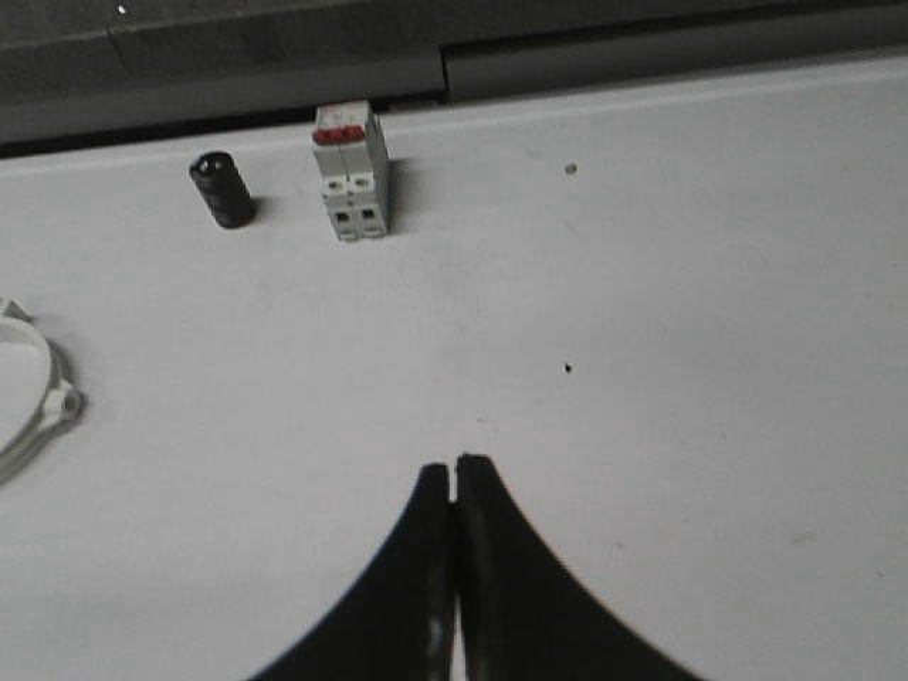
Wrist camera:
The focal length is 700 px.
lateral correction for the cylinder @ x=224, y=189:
left
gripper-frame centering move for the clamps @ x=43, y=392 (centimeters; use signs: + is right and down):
(-24, 11)
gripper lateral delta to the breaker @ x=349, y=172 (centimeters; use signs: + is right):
-7
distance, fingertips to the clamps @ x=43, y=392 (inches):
15
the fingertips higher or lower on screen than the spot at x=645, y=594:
higher
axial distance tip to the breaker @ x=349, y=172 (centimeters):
36
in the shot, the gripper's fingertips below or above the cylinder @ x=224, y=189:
below
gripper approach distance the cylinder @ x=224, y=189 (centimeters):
38
